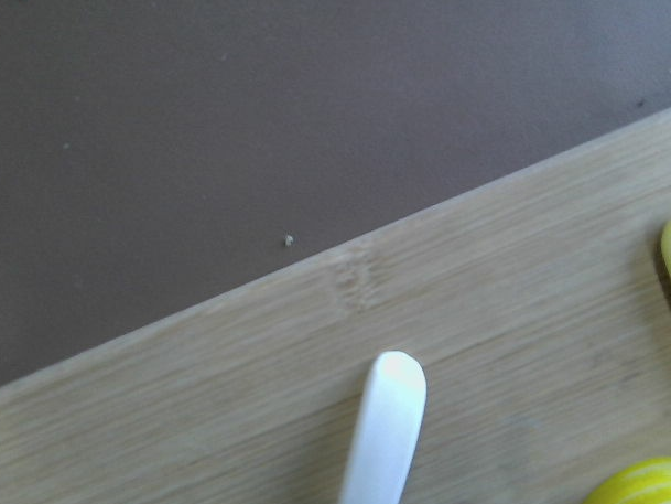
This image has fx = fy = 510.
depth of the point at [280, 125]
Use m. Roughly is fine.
0.16 metres

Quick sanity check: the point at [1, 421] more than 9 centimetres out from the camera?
yes

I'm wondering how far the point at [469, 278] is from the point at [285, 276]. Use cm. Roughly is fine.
5 centimetres

